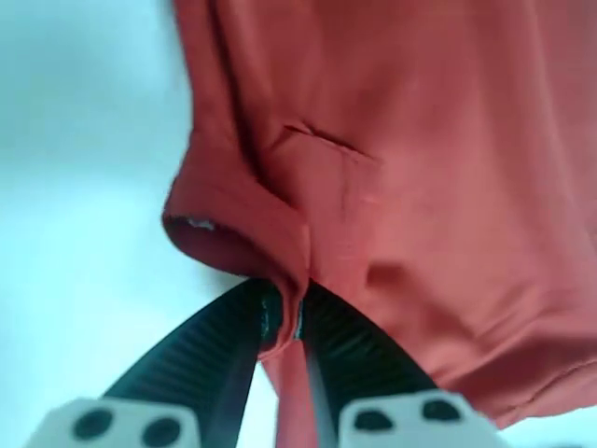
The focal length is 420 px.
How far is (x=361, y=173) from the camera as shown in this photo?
148mm

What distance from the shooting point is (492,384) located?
0.591ft

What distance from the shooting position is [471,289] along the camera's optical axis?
0.545 feet

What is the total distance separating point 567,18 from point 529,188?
2.23 inches

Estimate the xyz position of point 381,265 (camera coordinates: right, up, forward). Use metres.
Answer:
(0.028, -0.016, 0.162)

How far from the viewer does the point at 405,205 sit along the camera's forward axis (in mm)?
155

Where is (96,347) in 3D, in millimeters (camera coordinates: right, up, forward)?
(-83, -48, 166)

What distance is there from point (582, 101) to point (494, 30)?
43 mm

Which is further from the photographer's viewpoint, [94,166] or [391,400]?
[94,166]

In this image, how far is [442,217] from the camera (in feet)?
0.514

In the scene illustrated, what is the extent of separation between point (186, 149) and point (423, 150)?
82 mm

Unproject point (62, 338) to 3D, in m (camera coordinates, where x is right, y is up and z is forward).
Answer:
(-0.095, -0.044, 0.163)

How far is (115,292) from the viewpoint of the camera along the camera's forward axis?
0.521ft

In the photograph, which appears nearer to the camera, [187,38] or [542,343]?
[187,38]

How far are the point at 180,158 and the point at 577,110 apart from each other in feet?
0.457

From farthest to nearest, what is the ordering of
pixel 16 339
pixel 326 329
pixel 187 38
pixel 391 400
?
pixel 16 339 → pixel 187 38 → pixel 326 329 → pixel 391 400

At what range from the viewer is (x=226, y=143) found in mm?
140

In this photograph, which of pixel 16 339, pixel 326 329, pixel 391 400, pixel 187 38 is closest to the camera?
pixel 391 400

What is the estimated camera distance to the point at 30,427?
0.175m

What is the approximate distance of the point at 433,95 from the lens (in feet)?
0.463

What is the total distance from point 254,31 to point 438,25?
0.191ft

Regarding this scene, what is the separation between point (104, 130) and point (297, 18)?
0.072 m
